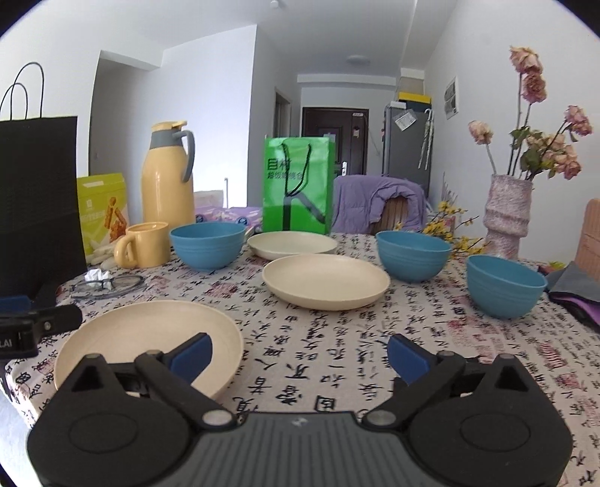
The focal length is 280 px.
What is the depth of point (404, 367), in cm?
11.4
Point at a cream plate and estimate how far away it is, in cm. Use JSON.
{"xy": [315, 281], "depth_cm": 46.6}
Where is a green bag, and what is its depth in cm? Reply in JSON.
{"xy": [299, 165], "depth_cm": 66.0}
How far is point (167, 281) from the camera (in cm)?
43.4
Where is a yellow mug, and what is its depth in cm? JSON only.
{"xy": [144, 245], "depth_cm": 47.9}
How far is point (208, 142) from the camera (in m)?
2.76
